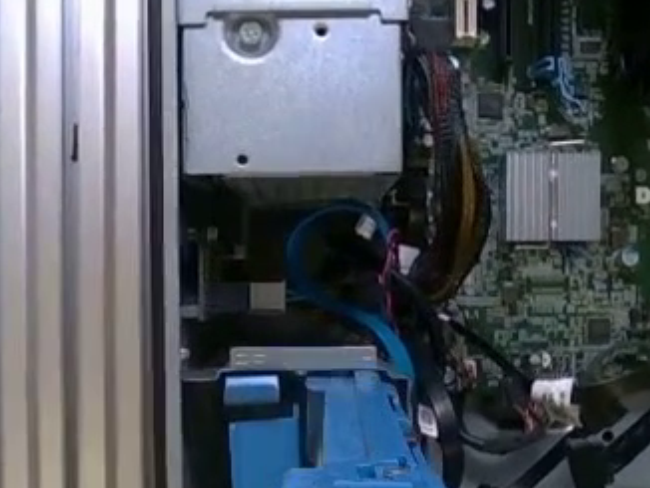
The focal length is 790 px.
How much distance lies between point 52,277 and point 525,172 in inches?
9.21

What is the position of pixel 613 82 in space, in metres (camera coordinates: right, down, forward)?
(0.134, -0.074, 0.378)

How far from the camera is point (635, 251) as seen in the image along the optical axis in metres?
0.374

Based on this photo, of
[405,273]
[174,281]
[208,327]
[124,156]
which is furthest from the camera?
[124,156]

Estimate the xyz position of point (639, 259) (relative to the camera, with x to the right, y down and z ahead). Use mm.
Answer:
(147, 8, 374)

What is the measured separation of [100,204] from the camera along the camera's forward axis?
1.287ft

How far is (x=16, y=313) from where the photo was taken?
387 mm

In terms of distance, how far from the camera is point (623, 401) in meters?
0.364

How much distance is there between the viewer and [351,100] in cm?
22.9

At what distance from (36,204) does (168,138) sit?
19.6 centimetres

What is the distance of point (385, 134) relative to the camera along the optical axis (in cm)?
22.9

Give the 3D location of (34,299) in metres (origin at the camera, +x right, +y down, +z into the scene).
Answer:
(-0.145, 0.028, 0.388)

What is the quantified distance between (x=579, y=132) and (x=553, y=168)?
0.023m

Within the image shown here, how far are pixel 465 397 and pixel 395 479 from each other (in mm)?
247

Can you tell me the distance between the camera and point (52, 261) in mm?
390

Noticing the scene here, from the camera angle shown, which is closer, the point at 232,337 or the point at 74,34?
the point at 232,337

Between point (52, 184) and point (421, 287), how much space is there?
0.197 meters

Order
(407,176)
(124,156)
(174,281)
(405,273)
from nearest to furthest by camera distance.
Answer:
1. (174,281)
2. (405,273)
3. (407,176)
4. (124,156)

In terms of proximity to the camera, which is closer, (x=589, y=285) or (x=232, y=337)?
(x=232, y=337)

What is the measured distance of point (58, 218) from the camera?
0.391 meters

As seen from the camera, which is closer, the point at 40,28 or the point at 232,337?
the point at 232,337

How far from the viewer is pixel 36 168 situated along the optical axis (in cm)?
39.3
